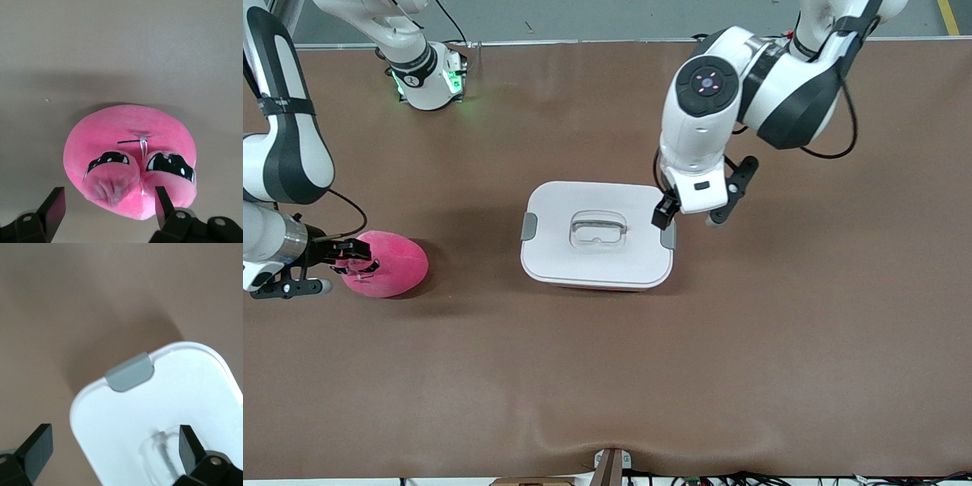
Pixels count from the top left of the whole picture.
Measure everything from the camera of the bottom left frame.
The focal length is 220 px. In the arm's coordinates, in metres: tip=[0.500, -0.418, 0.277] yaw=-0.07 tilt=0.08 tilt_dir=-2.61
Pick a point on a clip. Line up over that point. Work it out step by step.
Clip: at (127, 371)
Spot straight below the gripper: (127, 389)
Error right in the picture ≈ 0.001 m
Error up in the picture ≈ 0.025 m
Picture right, in the arm's axes = (cos(yaw), sin(yaw)) = (cos(-0.07), sin(-0.07)) = (0.998, -0.070)
Picture up, in the arm's axes = (-sin(yaw), cos(yaw)) = (0.070, 0.998)
Move = error right × picture right + error up × picture up = 0.001 × (0.998, -0.070) + 0.025 × (0.070, 0.998) = (0.003, 0.025) m
Goal = tip + move = (0.500, -0.418) + (0.003, 0.025) = (0.503, -0.393) m
Distance to move = √(0.003² + 0.025²) = 0.025 m
Already lined up (within 0.02 m)? 0.025 ≥ 0.02, so no
